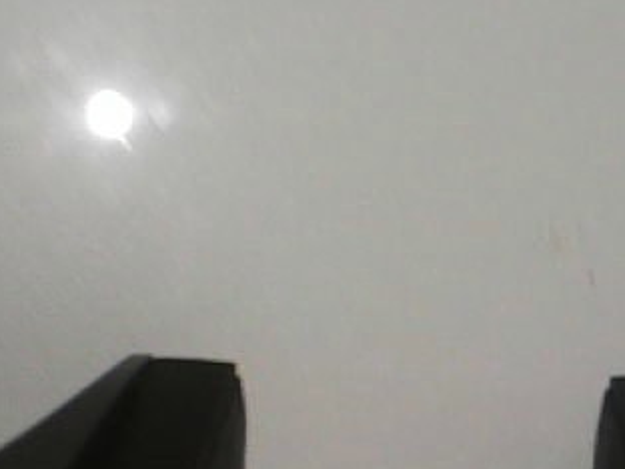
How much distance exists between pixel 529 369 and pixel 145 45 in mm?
177

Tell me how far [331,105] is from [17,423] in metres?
0.147

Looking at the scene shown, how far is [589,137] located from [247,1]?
0.133 m

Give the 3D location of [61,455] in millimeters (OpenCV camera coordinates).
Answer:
(-22, 20, 94)

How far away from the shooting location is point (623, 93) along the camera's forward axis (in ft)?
1.124

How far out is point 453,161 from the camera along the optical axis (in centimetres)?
34.1

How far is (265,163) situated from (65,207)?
0.068 m

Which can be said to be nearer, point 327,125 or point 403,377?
point 403,377

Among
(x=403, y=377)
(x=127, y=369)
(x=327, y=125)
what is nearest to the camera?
(x=127, y=369)

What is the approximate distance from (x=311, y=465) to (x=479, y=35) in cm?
16.2

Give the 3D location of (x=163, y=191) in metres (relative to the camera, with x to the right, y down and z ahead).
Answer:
(-0.051, -0.015, 0.346)

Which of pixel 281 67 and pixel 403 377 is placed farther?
pixel 281 67

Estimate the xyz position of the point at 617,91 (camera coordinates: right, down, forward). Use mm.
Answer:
(110, -52, 343)

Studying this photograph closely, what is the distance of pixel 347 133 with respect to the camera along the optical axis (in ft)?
1.137

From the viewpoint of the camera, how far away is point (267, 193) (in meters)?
0.343

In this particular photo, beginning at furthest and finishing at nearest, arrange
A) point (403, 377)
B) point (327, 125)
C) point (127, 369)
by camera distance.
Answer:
point (327, 125)
point (403, 377)
point (127, 369)

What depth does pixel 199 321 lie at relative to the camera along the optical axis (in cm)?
33.5

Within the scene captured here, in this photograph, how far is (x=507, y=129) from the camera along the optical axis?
343 millimetres

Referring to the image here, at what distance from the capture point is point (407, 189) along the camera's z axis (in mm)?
340

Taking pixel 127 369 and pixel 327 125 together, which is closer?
pixel 127 369

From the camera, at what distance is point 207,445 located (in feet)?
0.328

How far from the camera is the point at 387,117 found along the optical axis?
0.347m

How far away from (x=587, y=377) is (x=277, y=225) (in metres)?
0.117
